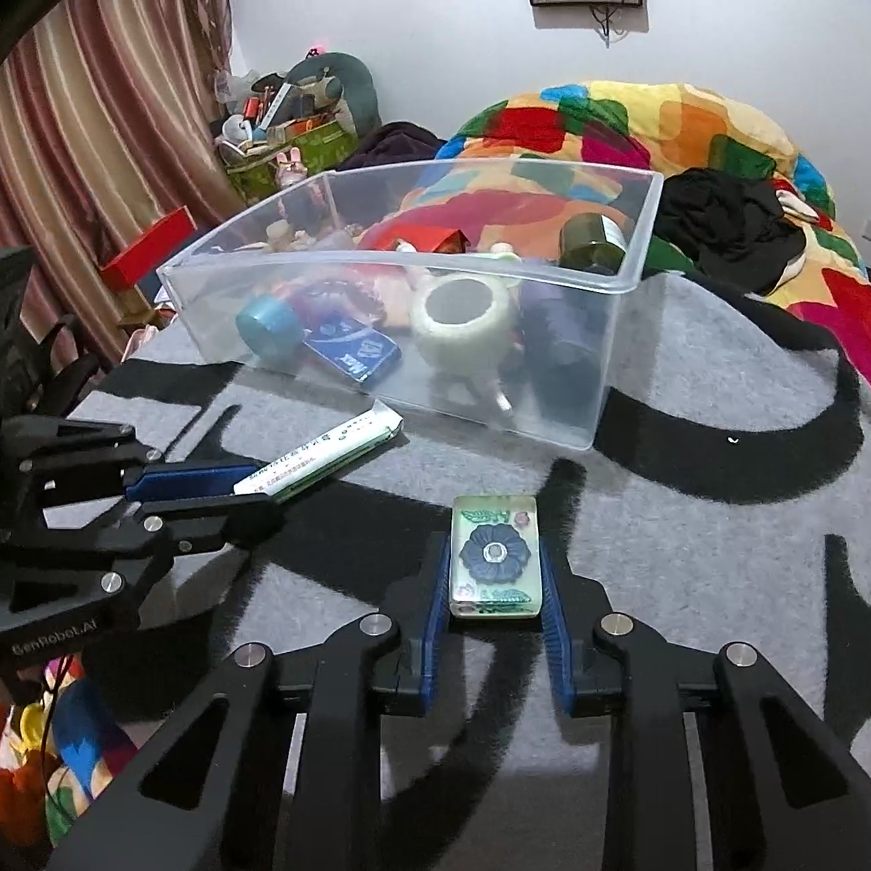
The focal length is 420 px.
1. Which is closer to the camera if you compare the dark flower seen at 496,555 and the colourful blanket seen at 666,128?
Should be the dark flower.
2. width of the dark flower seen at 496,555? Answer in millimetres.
My estimate is 18 millimetres.
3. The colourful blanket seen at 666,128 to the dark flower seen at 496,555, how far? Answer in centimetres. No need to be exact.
I'd say 84 centimetres.
